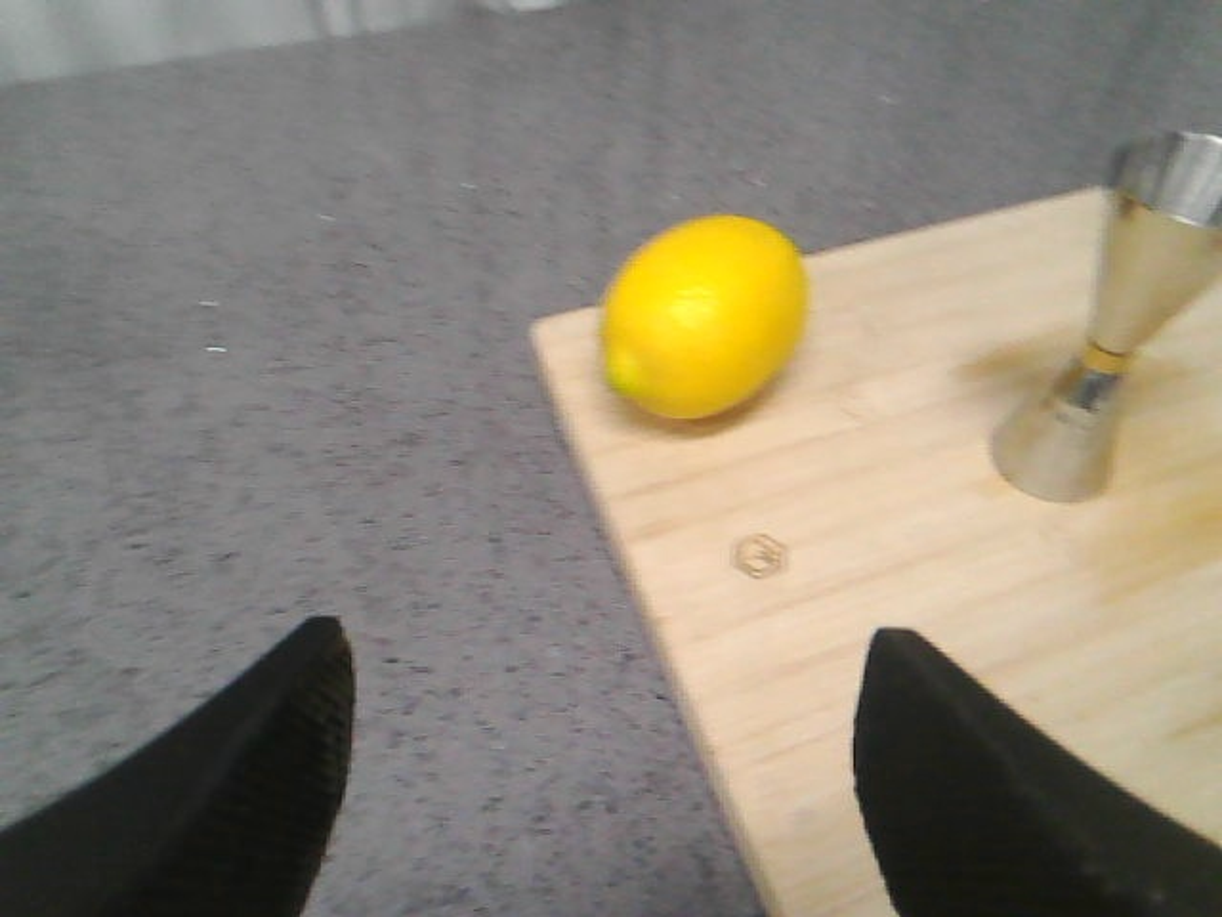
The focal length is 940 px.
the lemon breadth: 0.071 metres
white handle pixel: No white handle in this image
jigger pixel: [1116, 323]
